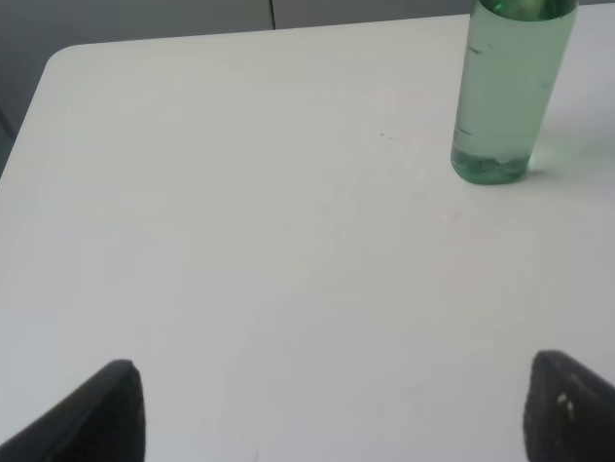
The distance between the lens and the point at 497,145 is 411 mm.
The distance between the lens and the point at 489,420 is 319 mm.
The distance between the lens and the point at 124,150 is 487 mm.
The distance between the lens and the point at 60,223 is 437 mm.
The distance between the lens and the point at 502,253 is 392 mm.
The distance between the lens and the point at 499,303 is 367 mm.
